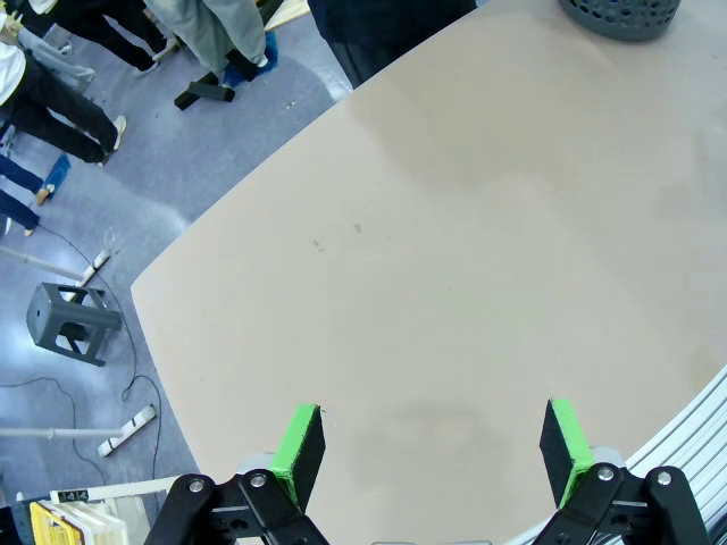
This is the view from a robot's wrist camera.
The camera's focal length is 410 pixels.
**Question:** How far into the scene is point (73, 39), counting from the camera in centimeters? Format: JSON
**Answer:** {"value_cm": 319}

**Question:** How far into the scene is point (110, 375), counting from the camera in centimeters? Format: JSON
**Answer:** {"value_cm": 179}

**Question:** How far into the scene is point (180, 27), counting from the camera in centimeters? Format: JSON
**Answer:** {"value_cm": 150}

